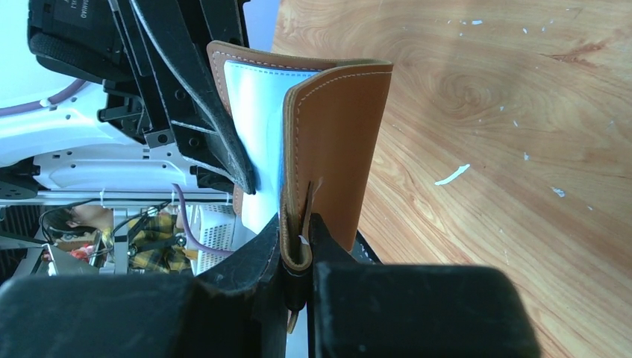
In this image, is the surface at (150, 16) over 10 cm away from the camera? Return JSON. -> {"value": true}
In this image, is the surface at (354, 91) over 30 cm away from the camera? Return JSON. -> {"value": false}
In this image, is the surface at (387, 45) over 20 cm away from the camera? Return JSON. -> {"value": true}
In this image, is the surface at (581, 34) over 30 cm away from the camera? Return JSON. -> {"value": false}
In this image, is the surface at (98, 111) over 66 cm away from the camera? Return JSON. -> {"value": false}
